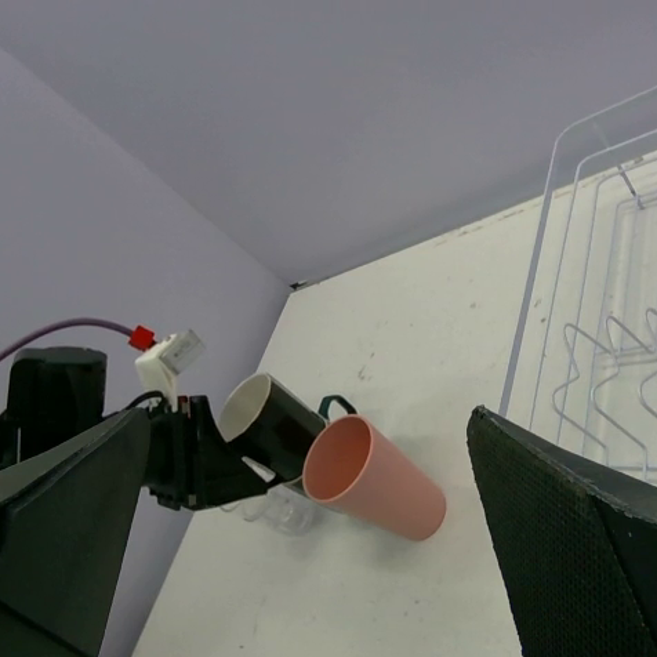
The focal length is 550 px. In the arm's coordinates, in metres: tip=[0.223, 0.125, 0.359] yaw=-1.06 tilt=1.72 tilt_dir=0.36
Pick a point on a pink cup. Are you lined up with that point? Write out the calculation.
Pink cup: pixel (403, 504)
Where the gripper would land, going straight down: right of the image
Error right in the image ~ -0.160 m
Error up in the image ~ 0.186 m
Image right, in the arm's axes = (cos(yaw), sin(yaw)) = (cos(-1.06), sin(-1.06)) = (0.489, -0.872)
Image up, in the arm's axes = (-sin(yaw), cos(yaw)) = (0.872, 0.489)
Move = error right * image right + error up * image up = -0.160 * (0.489, -0.872) + 0.186 * (0.872, 0.489) = (0.084, 0.230) m
New position = tip + move = (0.223, 0.125) + (0.084, 0.230) = (0.307, 0.355) m
Distance to move = sqrt(0.084**2 + 0.230**2) = 0.245 m
Lined up (within 0.02 m)? 0.245 >= 0.02, so no
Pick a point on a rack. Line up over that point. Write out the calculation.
Rack: pixel (624, 371)
Where the gripper would land, going straight down: right of the image
Error right in the image ~ 0.049 m (as if seen from straight overhead; perspective puts the point's pixel left of the landing spot)
Error up in the image ~ 0.249 m
Image right, in the arm's axes = (cos(yaw), sin(yaw)) = (cos(-1.06), sin(-1.06)) = (0.489, -0.872)
Image up, in the arm's axes = (-sin(yaw), cos(yaw)) = (0.872, 0.489)
Move = error right * image right + error up * image up = 0.049 * (0.489, -0.872) + 0.249 * (0.872, 0.489) = (0.241, 0.079) m
New position = tip + move = (0.223, 0.125) + (0.241, 0.079) = (0.464, 0.204) m
Distance to move = sqrt(0.241**2 + 0.079**2) = 0.254 m
Lined up before moving (within 0.02 m)? 0.254 >= 0.02, so no
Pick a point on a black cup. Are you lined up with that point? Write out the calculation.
Black cup: pixel (268, 427)
Where the gripper would land, going straight down: right of the image
Error right in the image ~ -0.222 m
Error up in the image ~ 0.247 m
Image right, in the arm's axes = (cos(yaw), sin(yaw)) = (cos(-1.06), sin(-1.06)) = (0.489, -0.872)
Image up, in the arm's axes = (-sin(yaw), cos(yaw)) = (0.872, 0.489)
Move = error right * image right + error up * image up = -0.222 * (0.489, -0.872) + 0.247 * (0.872, 0.489) = (0.107, 0.314) m
New position = tip + move = (0.223, 0.125) + (0.107, 0.314) = (0.330, 0.439) m
Distance to move = sqrt(0.107**2 + 0.314**2) = 0.332 m
Lined up (within 0.02 m)? 0.332 >= 0.02, so no
